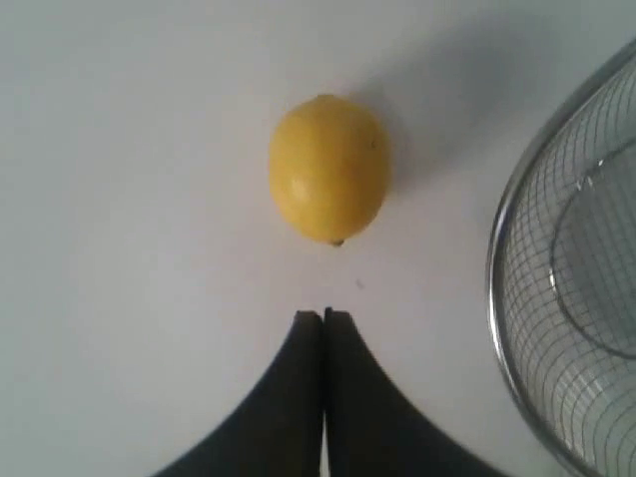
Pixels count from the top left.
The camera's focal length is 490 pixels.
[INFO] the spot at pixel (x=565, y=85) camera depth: 254 millimeters.
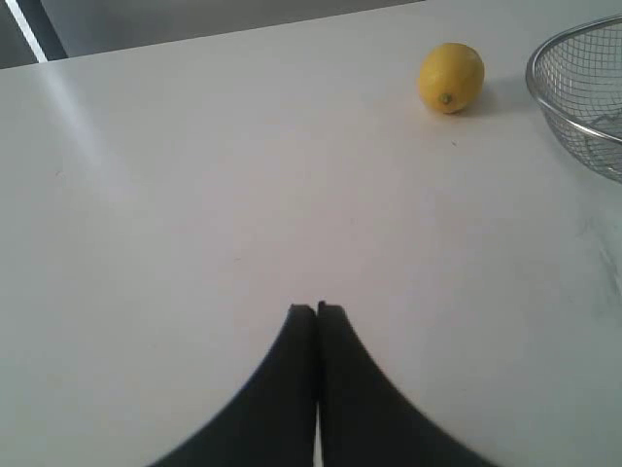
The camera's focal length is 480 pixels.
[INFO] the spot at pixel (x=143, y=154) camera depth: 455 millimeters.
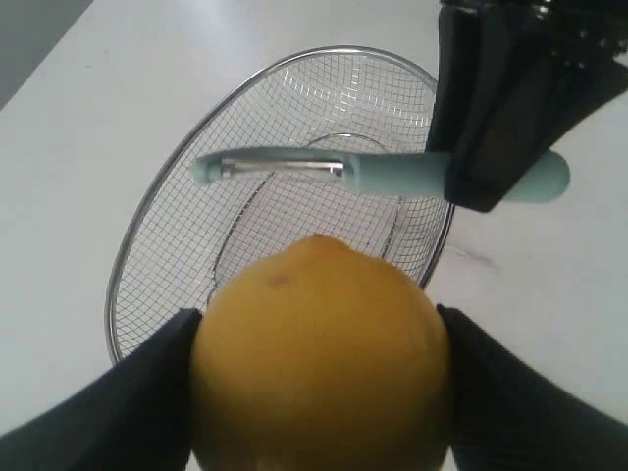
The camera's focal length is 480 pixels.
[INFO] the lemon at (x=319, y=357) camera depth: 84 millimeters.
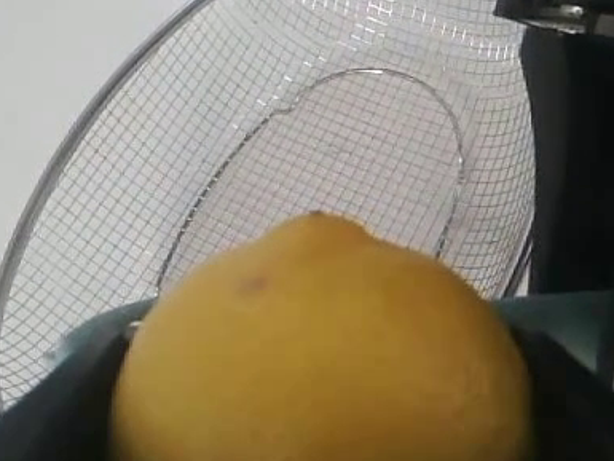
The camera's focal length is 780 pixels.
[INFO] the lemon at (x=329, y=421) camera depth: 83 millimeters.
